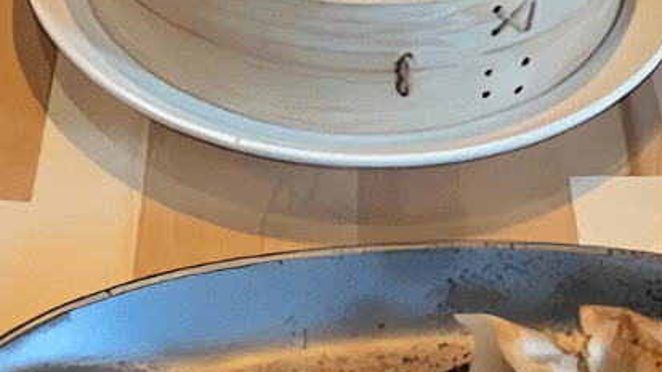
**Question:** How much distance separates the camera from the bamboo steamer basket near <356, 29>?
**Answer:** Somewhere near 74.7 cm.

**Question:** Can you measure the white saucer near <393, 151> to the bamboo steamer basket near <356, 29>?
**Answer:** Looks like 4.7 cm.

